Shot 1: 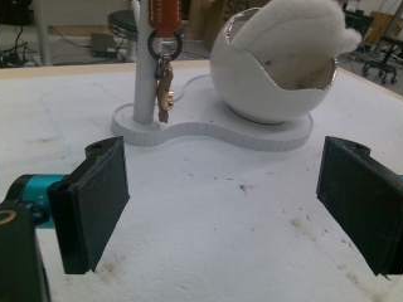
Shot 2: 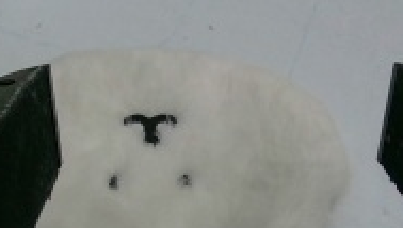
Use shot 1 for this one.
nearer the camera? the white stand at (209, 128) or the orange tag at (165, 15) The orange tag.
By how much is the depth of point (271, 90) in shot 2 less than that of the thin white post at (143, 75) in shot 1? 1.7 inches.
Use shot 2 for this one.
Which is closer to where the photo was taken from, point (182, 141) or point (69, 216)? Point (69, 216).
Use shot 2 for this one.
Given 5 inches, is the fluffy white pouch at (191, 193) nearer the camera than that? No.
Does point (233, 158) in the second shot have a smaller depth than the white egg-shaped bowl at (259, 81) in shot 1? Yes.
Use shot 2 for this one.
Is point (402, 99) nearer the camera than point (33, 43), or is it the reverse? Point (402, 99).
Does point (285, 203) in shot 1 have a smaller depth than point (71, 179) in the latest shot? No.
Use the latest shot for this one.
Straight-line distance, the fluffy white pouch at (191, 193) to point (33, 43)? Around 5.4 inches.
